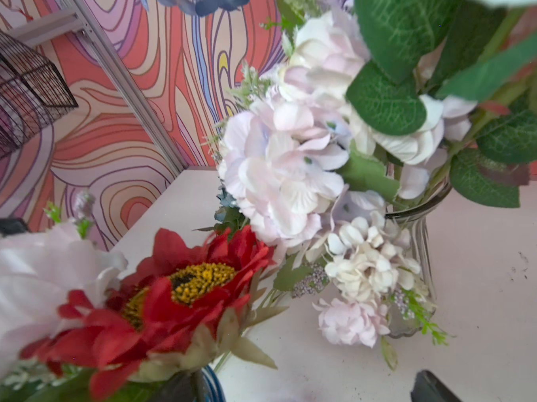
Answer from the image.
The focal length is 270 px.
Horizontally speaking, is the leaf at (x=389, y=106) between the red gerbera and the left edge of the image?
No.
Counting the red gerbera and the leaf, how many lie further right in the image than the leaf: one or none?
None.
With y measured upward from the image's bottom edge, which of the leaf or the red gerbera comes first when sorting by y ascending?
The red gerbera.
